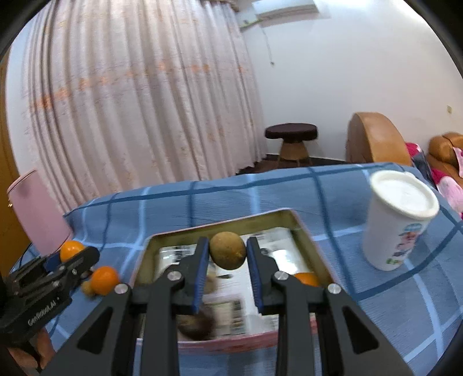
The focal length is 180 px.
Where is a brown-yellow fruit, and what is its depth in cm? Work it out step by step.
Pixel: (227, 248)
Edge pixels: (227, 231), (227, 269)
Apparent span = 269 - 231 = 38 px
Physical span: about 2.6 cm
Distance from the camera = focal length * physical span / apparent span = 180 * 2.6 / 38 = 12.3 cm
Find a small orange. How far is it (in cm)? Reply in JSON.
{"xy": [105, 278], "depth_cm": 18.6}
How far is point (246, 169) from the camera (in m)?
2.212
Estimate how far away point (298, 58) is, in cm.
156.7
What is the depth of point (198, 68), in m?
1.308
